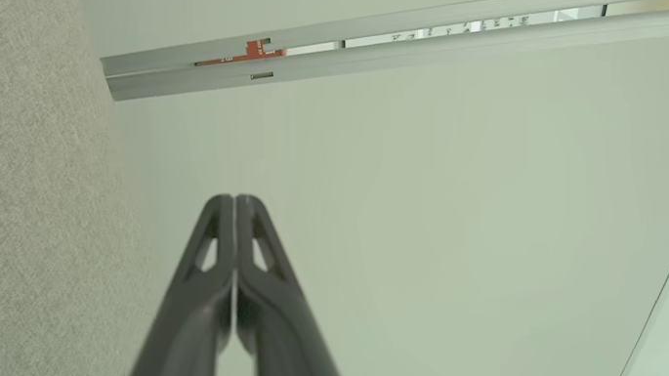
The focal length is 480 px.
Give me the direct distance from the surface at column 62, row 320 to the surface at column 621, row 12. (Unit: mm) Tell me briefly.
Answer: About 825 mm, straight-line.
Please report the distance between the lens and the surface at column 435, row 374. (Unit: mm) Tell me briefly.
Answer: Approximately 1190 mm.
What distance is the surface at column 62, row 320 from the camera at in mm? Answer in a sentence.
Answer: It's about 252 mm away.
From the camera's viewpoint, is the surface at column 581, row 288 closer in than the surface at column 621, row 12?
Answer: Nope.
Need to know if the surface at column 112, row 30 is further from the camera than the surface at column 397, row 144.
Answer: Nope.
